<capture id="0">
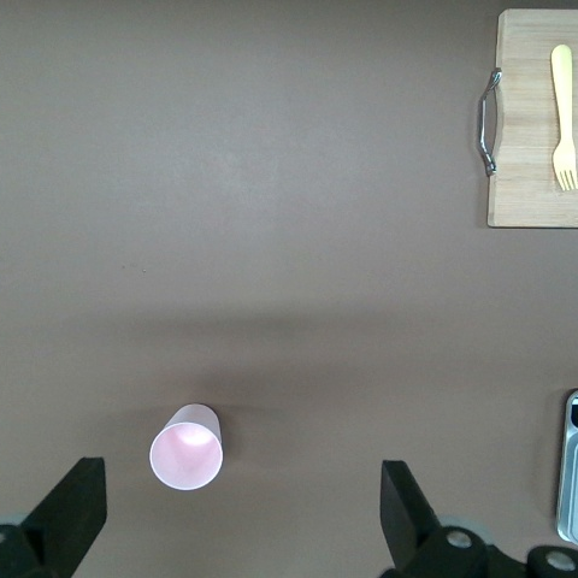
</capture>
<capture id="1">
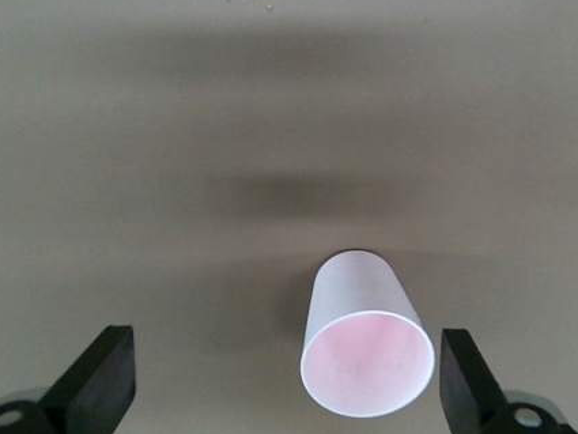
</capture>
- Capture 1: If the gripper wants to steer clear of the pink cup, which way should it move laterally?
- Left
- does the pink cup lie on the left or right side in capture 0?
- Left
